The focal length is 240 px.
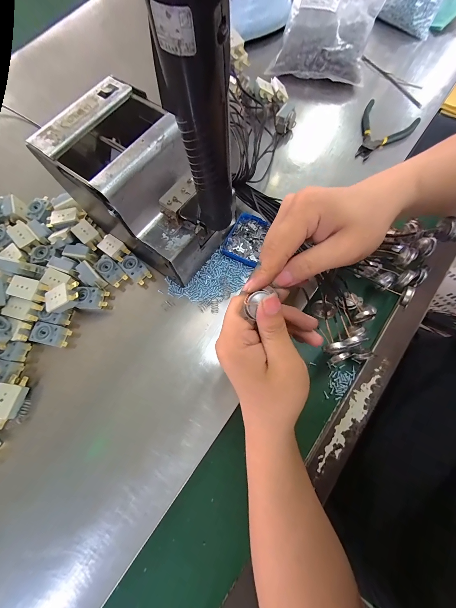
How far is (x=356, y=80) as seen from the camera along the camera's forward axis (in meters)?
0.434

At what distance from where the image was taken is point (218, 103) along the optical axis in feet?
0.483

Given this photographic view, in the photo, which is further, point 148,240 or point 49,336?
point 49,336

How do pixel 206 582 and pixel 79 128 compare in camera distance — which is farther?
pixel 206 582

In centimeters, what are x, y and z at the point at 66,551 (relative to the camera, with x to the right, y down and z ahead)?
(-17.0, 26.1, 25.2)

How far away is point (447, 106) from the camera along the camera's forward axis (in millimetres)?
439

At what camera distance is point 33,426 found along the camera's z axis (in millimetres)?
303

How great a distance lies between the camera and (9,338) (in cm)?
30.3

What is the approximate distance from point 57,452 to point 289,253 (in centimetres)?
36.6

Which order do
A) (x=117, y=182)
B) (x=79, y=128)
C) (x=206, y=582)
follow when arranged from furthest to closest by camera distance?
(x=206, y=582) > (x=79, y=128) > (x=117, y=182)

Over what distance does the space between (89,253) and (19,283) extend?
0.301 ft

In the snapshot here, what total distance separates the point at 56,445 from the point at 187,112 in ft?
1.271

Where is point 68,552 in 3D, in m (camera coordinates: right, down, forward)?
(-0.168, 0.261, 0.252)

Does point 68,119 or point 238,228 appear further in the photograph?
point 238,228

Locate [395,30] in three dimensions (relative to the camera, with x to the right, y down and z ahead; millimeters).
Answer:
(354, -578, 506)

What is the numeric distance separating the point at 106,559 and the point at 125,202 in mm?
370

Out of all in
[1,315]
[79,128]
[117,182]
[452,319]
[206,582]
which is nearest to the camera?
[117,182]

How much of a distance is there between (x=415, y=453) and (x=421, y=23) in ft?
2.532

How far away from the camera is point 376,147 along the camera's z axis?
403 mm

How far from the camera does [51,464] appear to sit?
299mm

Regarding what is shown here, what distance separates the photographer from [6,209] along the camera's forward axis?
36.9 centimetres

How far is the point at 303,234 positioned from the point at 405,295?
18.8 cm

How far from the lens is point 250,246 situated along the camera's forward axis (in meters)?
0.344
